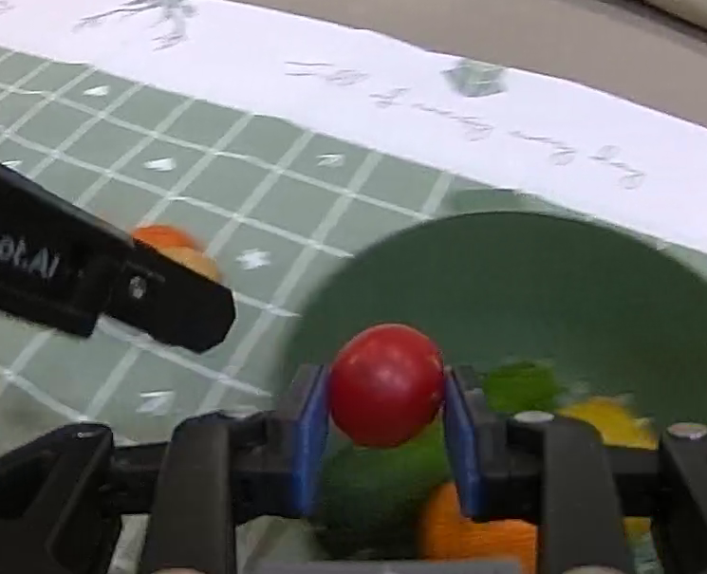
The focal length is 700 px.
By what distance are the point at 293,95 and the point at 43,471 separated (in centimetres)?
43.5

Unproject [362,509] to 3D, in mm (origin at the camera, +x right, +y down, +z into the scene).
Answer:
(2, 68, 211)

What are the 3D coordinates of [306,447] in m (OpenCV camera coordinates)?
(-0.007, 0.024, 0.106)

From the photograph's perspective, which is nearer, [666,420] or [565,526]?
[565,526]

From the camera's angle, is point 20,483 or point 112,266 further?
point 112,266

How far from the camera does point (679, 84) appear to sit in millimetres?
535

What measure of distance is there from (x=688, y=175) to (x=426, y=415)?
38.9 centimetres

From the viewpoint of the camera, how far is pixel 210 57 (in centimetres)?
51.9

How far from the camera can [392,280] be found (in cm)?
28.2

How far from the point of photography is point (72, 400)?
1.011 feet

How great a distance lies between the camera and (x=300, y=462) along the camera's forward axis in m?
0.10

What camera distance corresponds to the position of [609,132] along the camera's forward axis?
47.9cm

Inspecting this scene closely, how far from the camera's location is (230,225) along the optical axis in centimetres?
39.3

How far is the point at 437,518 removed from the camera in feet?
0.70

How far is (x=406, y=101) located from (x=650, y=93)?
8.14 inches

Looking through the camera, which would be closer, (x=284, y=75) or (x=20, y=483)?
(x=20, y=483)

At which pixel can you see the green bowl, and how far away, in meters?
(589,278), 0.297 meters

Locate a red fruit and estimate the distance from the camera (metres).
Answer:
(387, 384), 0.140 metres

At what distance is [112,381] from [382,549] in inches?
6.38
